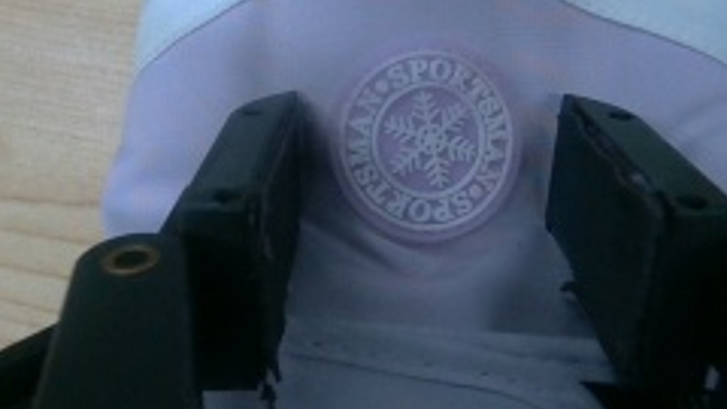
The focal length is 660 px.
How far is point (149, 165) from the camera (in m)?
0.096
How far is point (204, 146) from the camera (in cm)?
9.5
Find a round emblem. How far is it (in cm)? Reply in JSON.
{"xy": [428, 134], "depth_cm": 9.1}
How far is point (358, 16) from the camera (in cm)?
9.3
